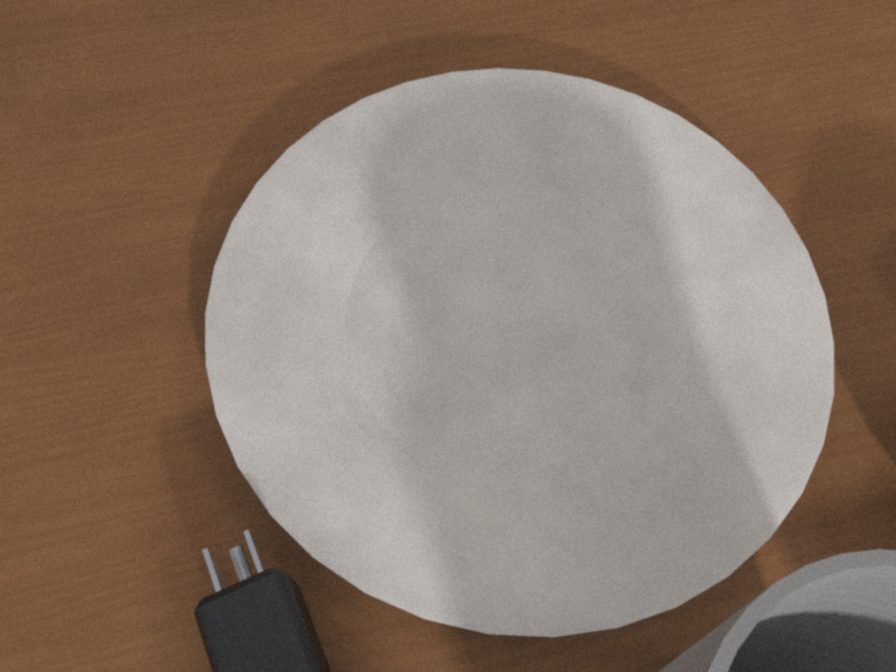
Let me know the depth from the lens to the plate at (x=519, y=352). Roughly 29.0 centimeters
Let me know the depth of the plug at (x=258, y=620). Roughly 21.6 centimeters
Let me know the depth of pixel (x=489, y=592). Roughly 24.3 centimeters
